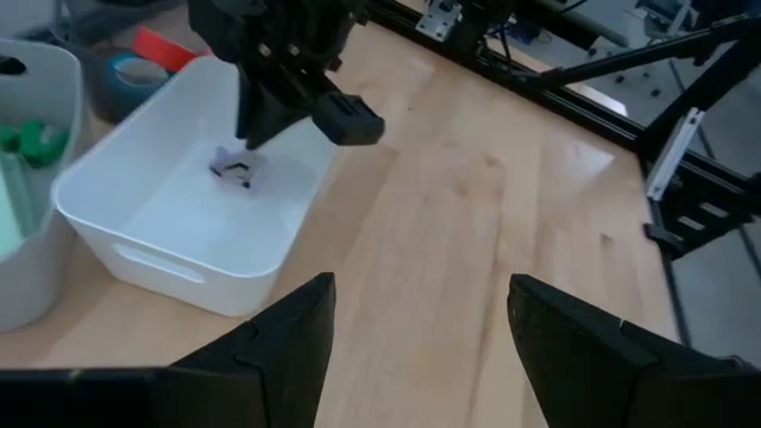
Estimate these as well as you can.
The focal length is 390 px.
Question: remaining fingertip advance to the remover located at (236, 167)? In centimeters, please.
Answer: Estimated 25.2 centimetres.

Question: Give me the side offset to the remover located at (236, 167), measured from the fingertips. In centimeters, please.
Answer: Maybe 14.7 centimetres left.

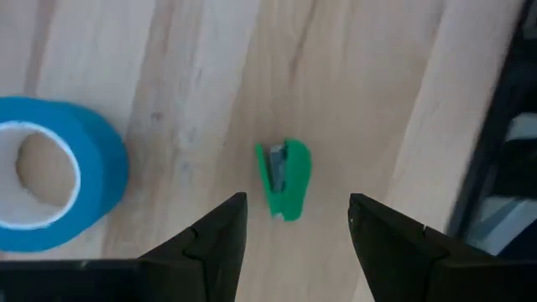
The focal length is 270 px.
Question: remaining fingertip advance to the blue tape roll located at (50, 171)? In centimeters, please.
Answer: Estimated 2.2 centimetres.

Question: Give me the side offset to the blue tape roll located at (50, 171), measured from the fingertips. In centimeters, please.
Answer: Maybe 11.6 centimetres left.

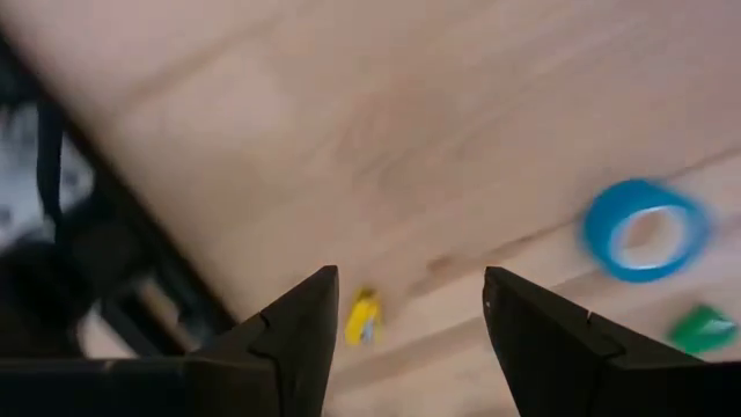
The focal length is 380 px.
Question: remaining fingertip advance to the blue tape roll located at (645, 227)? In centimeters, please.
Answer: Estimated 11.9 centimetres.

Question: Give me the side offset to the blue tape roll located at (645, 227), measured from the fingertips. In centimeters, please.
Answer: Maybe 15.9 centimetres right.

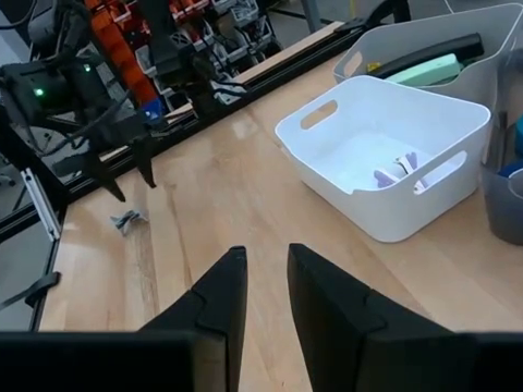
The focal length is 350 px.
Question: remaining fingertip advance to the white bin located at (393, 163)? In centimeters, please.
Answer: Estimated 31.1 centimetres.

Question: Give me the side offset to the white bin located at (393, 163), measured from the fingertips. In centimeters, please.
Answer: Maybe 18.2 centimetres right.

